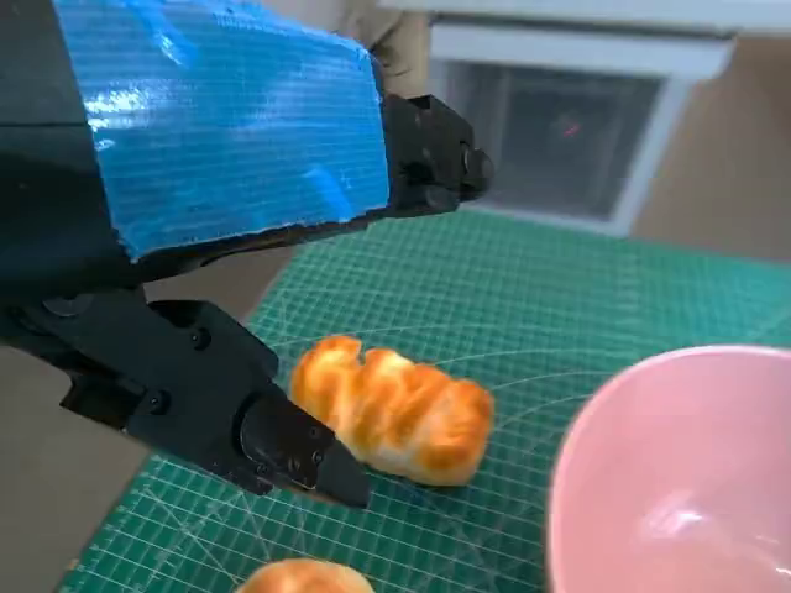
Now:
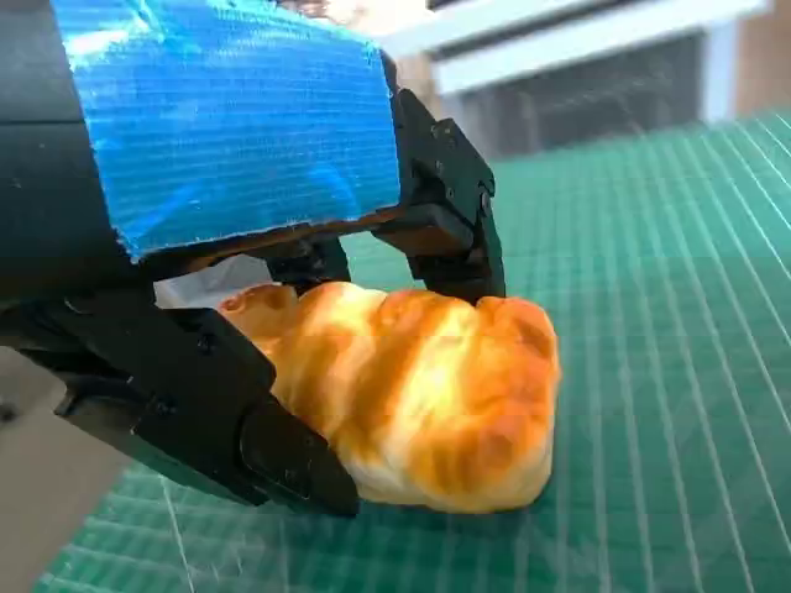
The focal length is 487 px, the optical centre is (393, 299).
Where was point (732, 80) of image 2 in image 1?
[670, 124]
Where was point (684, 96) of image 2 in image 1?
[631, 124]
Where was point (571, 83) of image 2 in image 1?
[545, 82]
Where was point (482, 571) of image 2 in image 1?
[422, 520]
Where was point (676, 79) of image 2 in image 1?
[629, 108]
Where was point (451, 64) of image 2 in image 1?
[445, 33]
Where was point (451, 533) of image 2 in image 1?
[408, 498]
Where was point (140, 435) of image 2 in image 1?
on the gripper
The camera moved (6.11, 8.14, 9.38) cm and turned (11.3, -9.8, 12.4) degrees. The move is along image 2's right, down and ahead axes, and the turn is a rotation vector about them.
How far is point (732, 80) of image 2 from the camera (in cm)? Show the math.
Match in image 1: (670, 124)
Lens distortion: small
Corrected for the turn = (670, 124) rotated by (-11.3, 9.8, -12.4) degrees = (731, 147)
Parallax in y = 147 - 80 = 67 px
Pixels from centre = 147 - 299 = -152 px
Depth = (focal length · move down - pixels from centre · move ahead) / parallax = (487 · 8.14 - (-152) · 9.38) / 67 = (3964.18 - (-1425.76)) / 67 = 5389.94 / 67 = 80.4 cm
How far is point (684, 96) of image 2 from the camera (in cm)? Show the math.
Match in image 1: (631, 124)
Lens distortion: small
Corrected for the turn = (631, 124) rotated by (-11.3, 9.8, -12.4) degrees = (688, 158)
Parallax in y = 158 - 96 = 62 px
Pixels from centre = 158 - 299 = -141 px
Depth = (focal length · move down - pixels from centre · move ahead) / parallax = (487 · 8.14 - (-141) · 9.38) / 62 = (3964.18 - (-1322.58)) / 62 = 5286.76 / 62 = 85.3 cm
